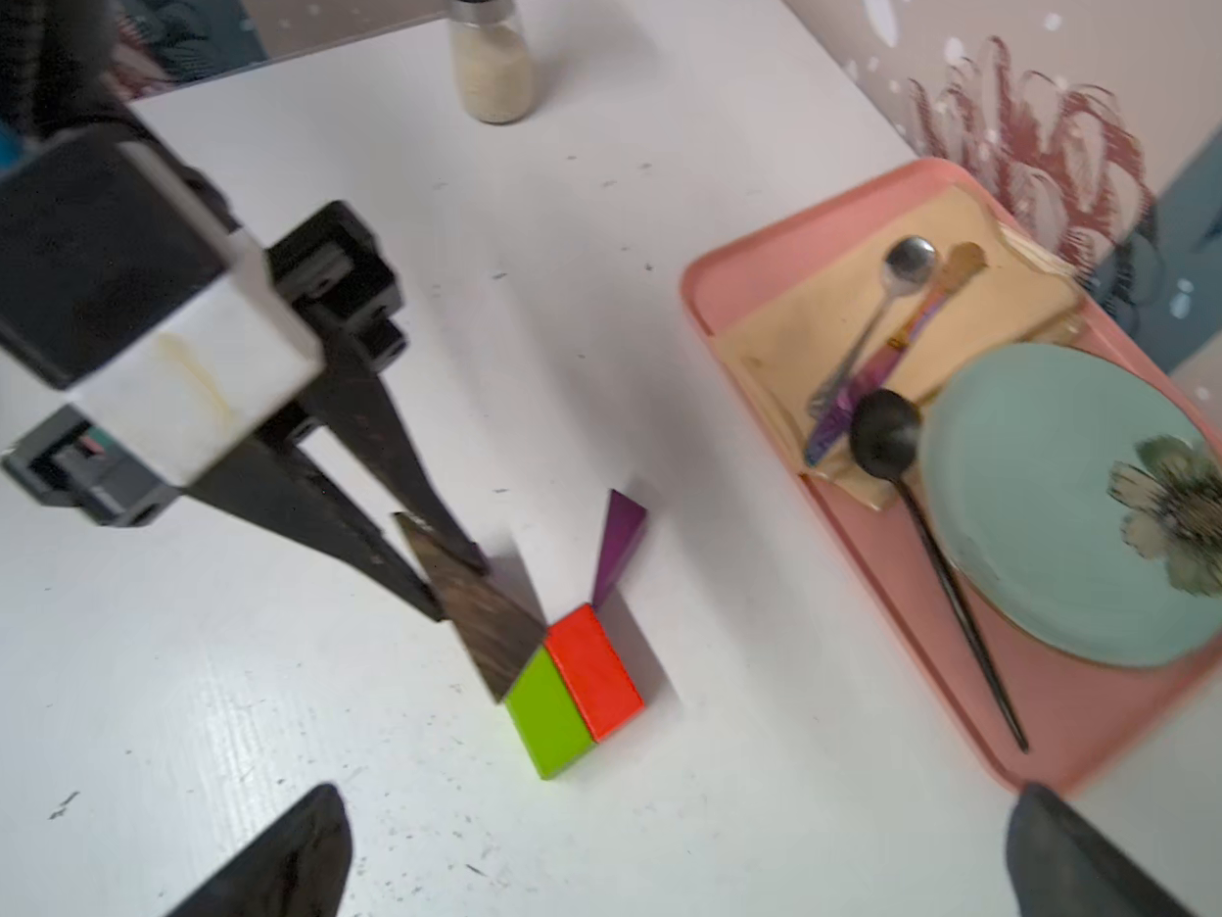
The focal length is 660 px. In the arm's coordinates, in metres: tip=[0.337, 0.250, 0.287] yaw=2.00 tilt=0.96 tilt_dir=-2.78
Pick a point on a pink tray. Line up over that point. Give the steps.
Pink tray: pixel (914, 574)
Going straight down, the gripper lands at: (632, 819)
Error right in the picture ≈ 0.164 m
Error up in the picture ≈ 0.124 m
Picture right, in the arm's axes = (cos(yaw), sin(yaw)) = (cos(2.00), sin(2.00)) = (-0.416, 0.909)
Picture up, in the arm's axes = (-sin(yaw), cos(yaw)) = (-0.909, -0.416)
Move = error right · picture right + error up · picture up = 0.164 · (-0.416, 0.909) + 0.124 · (-0.909, -0.416) = (-0.181, 0.097) m
New position = tip + move = (0.337, 0.250) + (-0.181, 0.097) = (0.156, 0.347) m
Length of the move = √((-0.181)² + 0.097²) = 0.205 m
Lined up before the move (within 0.02 m)? 0.205 ≥ 0.02, so no
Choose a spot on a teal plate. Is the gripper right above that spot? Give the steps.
Teal plate: pixel (1054, 513)
Going straight down, the gripper lands at: (632, 819)
Error right in the picture ≈ 0.255 m
Error up in the picture ≈ 0.159 m
Picture right, in the arm's axes = (cos(yaw), sin(yaw)) = (cos(2.00), sin(2.00)) = (-0.416, 0.909)
Picture up, in the arm's axes = (-sin(yaw), cos(yaw)) = (-0.909, -0.416)
Move = error right · picture right + error up · picture up = 0.255 · (-0.416, 0.909) + 0.159 · (-0.909, -0.416) = (-0.251, 0.166) m
New position = tip + move = (0.337, 0.250) + (-0.251, 0.166) = (0.086, 0.416) m
Length of the move = √((-0.251)² + 0.166²) = 0.301 m
Lined up (within 0.02 m)? 0.301 ≥ 0.02, so no
